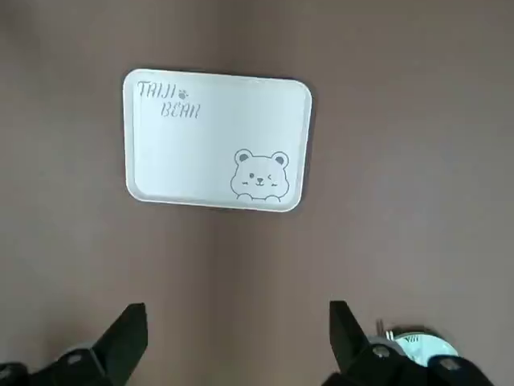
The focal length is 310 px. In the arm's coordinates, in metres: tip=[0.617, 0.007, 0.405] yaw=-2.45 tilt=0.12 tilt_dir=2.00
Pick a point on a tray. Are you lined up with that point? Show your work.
Tray: at (214, 137)
Going straight down, the gripper lands at: (261, 171)
Offset right in the image ~ -0.079 m
Offset up in the image ~ 0.061 m
Image right, in the arm's axes = (cos(yaw), sin(yaw)) = (cos(-2.45), sin(-2.45)) = (-0.770, -0.638)
Image up, in the arm's axes = (-sin(yaw), cos(yaw)) = (0.638, -0.770)
Move = offset right * image right + offset up * image up = -0.079 * (-0.770, -0.638) + 0.061 * (0.638, -0.770) = (0.100, 0.003) m
Goal = tip + move = (0.617, 0.007) + (0.100, 0.003) = (0.717, 0.010) m
Length of the move = sqrt(0.100**2 + 0.003**2) = 0.100 m
Lined up (within 0.02 m)? 0.100 >= 0.02, so no
